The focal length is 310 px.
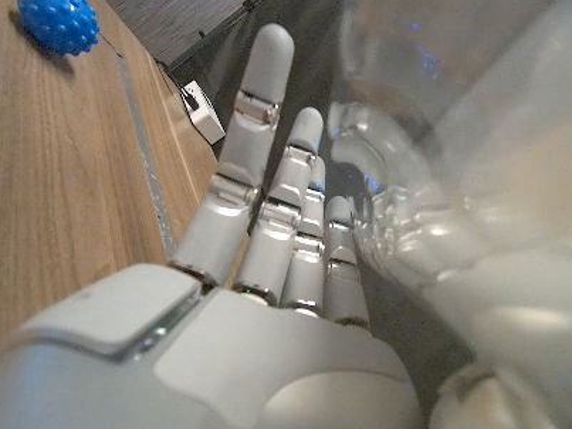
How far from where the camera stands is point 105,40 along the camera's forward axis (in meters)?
0.616

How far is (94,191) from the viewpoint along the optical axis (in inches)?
12.60

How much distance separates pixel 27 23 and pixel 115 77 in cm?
19.3

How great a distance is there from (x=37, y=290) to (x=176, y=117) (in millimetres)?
561

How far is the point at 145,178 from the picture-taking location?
43.4cm

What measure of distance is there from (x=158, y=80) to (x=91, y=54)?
245mm

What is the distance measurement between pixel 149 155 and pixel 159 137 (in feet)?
0.273

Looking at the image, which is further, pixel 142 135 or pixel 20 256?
pixel 142 135

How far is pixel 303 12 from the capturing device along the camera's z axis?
0.796 m

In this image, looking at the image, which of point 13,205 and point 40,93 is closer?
point 13,205

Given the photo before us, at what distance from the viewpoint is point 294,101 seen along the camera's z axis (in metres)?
0.742

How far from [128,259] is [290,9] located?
0.734 m

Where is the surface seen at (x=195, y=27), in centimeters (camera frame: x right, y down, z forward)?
(-29.5, -58.7, 118.5)

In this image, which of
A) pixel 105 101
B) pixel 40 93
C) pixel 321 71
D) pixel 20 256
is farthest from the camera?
pixel 321 71

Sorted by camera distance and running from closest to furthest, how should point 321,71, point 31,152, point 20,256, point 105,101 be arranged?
1. point 20,256
2. point 31,152
3. point 105,101
4. point 321,71

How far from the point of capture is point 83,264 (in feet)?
0.825

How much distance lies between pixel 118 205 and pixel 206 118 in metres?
0.440

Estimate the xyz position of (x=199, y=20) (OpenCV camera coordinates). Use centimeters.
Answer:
(-27.9, -60.6, 117.6)

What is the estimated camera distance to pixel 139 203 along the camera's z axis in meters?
0.379

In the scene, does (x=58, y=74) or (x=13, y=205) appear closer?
(x=13, y=205)

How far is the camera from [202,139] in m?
0.783

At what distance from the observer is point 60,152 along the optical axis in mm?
313

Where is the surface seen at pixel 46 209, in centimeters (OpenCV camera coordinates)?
(-16.6, -0.2, 25.5)
